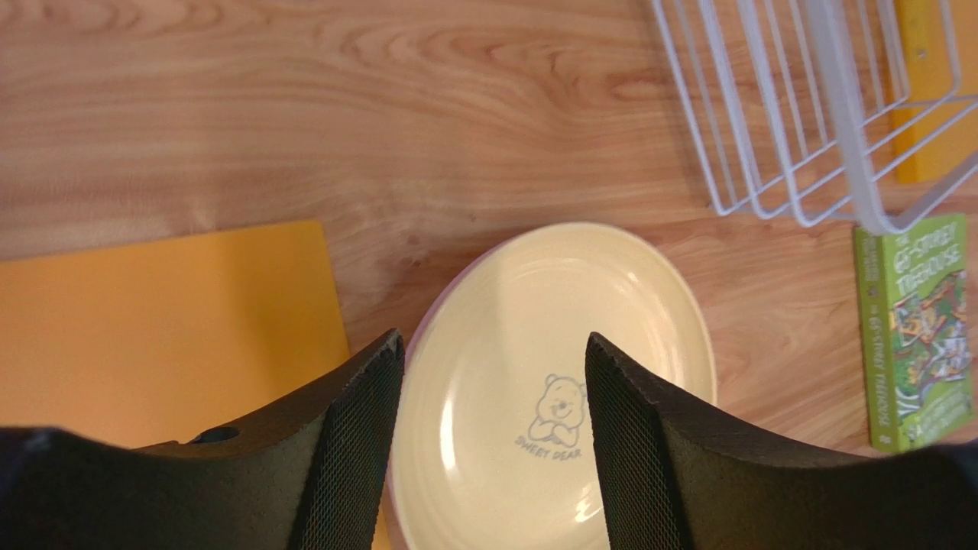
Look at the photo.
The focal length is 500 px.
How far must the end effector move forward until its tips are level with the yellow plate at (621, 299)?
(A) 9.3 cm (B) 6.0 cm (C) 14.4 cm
A
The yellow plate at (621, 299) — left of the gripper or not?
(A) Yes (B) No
B
